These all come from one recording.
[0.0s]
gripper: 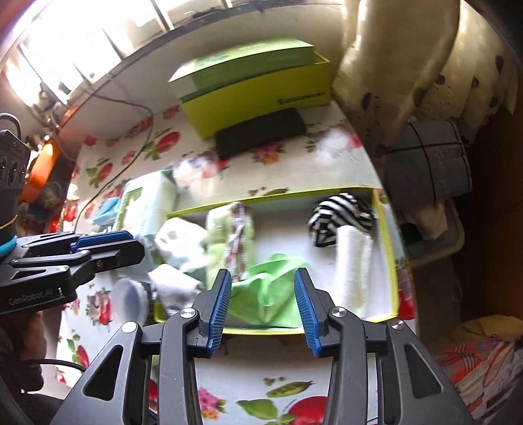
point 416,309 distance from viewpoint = 17.1 centimeters
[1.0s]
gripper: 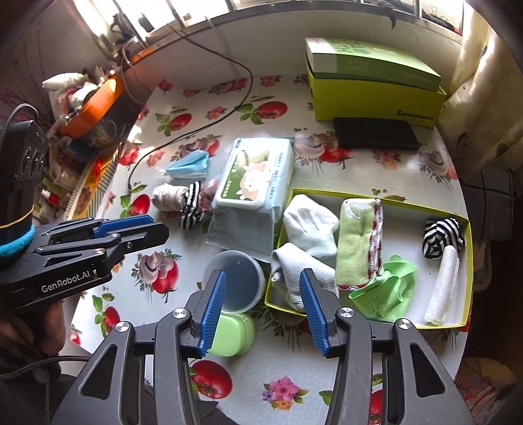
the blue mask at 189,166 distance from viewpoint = 34.0 centimeters
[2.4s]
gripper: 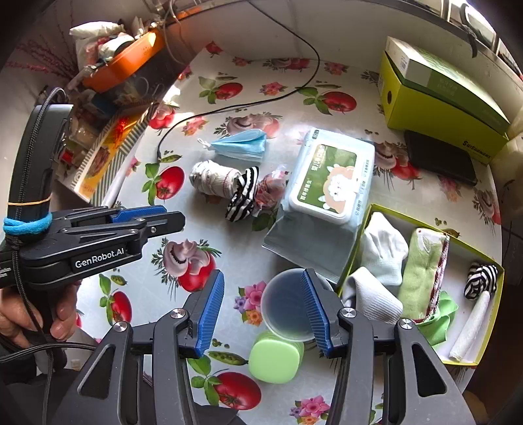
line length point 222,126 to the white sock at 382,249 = 33.3 centimeters
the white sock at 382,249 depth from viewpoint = 18.5 centimeters
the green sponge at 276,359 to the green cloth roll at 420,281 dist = 17.6 centimeters
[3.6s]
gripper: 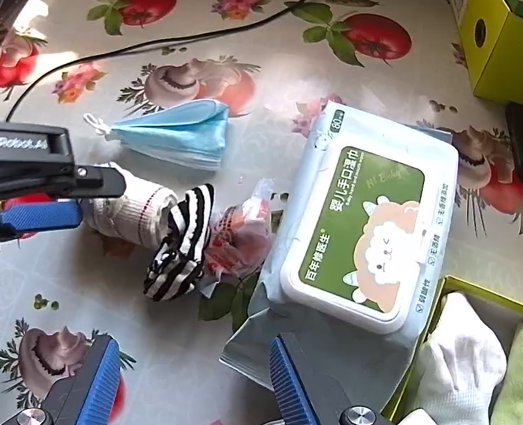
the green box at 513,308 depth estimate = 19.2 centimeters
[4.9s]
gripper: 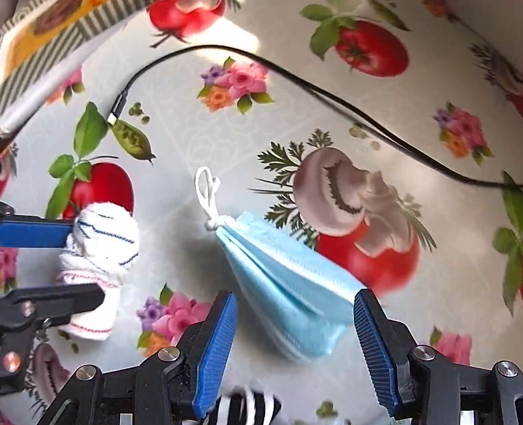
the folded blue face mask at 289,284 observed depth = 13.7 centimeters
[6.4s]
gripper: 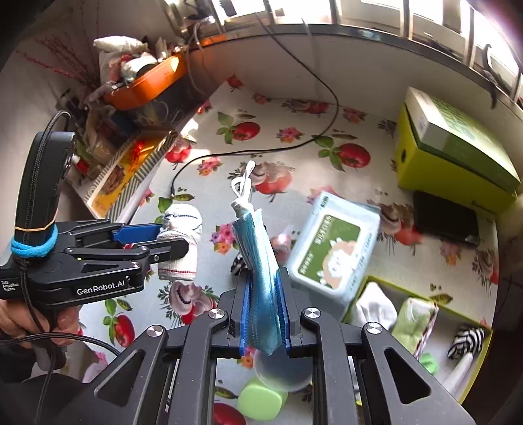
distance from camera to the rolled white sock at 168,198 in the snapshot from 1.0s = 30.9 centimeters
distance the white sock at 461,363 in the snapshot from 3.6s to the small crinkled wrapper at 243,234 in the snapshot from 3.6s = 14.5 centimeters
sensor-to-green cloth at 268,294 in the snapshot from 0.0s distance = 19.2 centimeters
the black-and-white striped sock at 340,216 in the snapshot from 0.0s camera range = 20.8 centimeters
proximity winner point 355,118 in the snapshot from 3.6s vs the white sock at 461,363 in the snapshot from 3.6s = the white sock at 461,363 in the snapshot from 3.6s
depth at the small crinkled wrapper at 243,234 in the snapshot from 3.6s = 21.6 centimeters
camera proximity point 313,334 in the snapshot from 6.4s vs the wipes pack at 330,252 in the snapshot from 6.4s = point 313,334 in the snapshot from 6.4s
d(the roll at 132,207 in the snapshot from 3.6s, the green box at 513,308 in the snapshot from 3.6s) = 24.9 centimeters
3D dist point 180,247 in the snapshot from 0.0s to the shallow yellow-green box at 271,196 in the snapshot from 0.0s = 13.0 centimeters
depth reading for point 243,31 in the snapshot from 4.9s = 21.5 centimeters
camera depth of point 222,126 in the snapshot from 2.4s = 34.7 centimeters
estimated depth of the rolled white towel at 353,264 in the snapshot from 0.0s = 19.1 centimeters
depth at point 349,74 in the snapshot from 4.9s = 20.3 centimeters
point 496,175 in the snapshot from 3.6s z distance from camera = 25.8 centimeters
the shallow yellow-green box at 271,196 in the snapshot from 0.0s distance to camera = 24.0 centimeters
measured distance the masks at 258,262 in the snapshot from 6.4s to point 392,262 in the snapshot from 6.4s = 23.6 centimeters
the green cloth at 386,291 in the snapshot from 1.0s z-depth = 18.2 centimeters
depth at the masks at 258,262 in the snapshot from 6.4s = 11.2 centimeters
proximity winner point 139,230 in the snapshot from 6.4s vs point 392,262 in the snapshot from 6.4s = point 139,230 in the snapshot from 6.4s
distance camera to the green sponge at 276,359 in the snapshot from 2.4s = 15.6 centimeters
